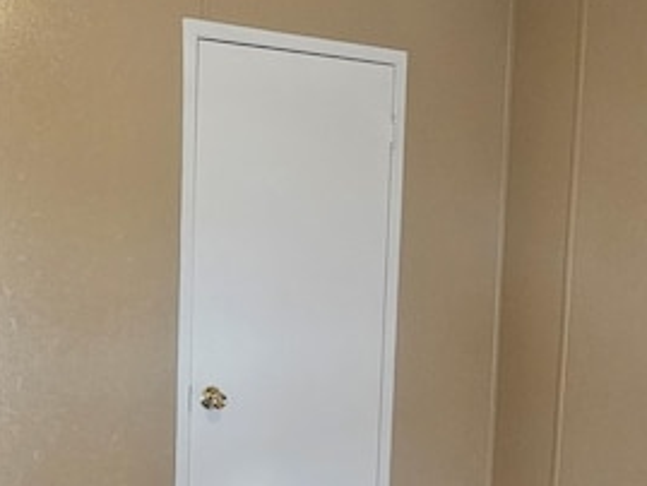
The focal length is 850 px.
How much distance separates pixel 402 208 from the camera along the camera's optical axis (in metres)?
2.73

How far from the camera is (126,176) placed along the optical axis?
7.15 feet

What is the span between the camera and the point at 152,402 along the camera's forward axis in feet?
7.33

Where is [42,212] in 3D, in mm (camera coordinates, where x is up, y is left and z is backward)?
(74, 691, -2048)

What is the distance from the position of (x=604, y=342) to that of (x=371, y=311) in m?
0.71

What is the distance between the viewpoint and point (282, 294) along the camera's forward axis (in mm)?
2489

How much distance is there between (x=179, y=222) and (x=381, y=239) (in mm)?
704

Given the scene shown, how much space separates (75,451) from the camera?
6.91 ft

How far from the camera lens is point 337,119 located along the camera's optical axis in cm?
258

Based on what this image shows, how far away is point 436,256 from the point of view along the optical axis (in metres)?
2.82

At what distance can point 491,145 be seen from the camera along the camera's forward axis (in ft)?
9.63

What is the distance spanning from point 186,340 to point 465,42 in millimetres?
1362

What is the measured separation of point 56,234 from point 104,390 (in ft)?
1.39

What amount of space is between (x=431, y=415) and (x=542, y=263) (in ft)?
2.01

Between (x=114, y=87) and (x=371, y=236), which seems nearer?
(x=114, y=87)

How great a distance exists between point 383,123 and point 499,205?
548 mm

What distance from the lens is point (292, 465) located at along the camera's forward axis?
2531mm

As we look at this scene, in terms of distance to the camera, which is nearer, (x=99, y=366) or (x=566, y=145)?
(x=99, y=366)

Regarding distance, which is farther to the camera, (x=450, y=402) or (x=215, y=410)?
(x=450, y=402)

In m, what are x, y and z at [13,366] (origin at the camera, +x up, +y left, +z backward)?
(-0.30, 0.76, -2.01)

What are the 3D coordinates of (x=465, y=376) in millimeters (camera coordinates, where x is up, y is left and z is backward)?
(-457, -479, -2908)
